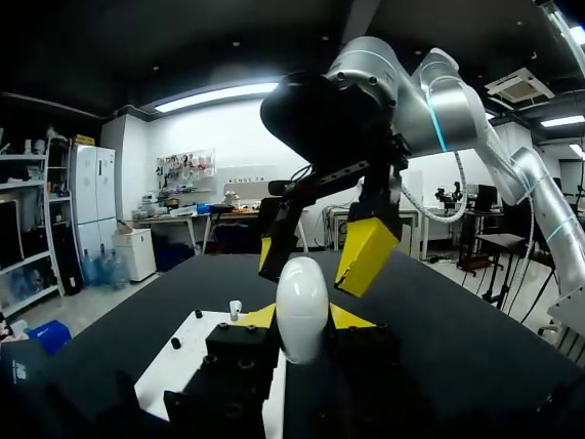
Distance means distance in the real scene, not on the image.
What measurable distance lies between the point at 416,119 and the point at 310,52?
308.2 cm

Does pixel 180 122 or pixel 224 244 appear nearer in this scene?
pixel 224 244

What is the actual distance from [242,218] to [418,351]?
2567mm

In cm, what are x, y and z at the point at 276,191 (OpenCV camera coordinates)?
(-15.7, -26.9, 205.3)

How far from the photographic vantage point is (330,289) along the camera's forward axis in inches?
15.84

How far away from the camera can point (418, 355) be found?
186 mm

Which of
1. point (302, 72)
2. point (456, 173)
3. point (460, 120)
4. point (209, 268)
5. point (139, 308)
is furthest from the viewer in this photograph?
point (456, 173)

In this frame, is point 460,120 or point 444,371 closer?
point 444,371

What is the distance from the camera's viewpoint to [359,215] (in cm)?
11.1

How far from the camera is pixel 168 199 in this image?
120.17 inches

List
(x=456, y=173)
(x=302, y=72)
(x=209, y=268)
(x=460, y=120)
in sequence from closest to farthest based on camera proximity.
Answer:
(x=302, y=72) < (x=460, y=120) < (x=209, y=268) < (x=456, y=173)

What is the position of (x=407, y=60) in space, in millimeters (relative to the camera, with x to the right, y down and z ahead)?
(1690, -2461, 2278)

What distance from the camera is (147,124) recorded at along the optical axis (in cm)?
308.7

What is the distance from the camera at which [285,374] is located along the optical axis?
186 millimetres

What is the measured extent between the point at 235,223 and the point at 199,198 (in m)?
0.92

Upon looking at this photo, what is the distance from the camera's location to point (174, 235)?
2946mm

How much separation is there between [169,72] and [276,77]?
1794 mm

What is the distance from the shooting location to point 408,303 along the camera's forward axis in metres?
0.32

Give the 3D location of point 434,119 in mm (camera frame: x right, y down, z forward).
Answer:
(182, -132, 214)

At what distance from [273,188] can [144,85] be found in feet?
10.06

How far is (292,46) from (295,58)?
22.6 cm

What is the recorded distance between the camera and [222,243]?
8.345 feet

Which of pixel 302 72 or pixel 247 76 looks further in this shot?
pixel 247 76
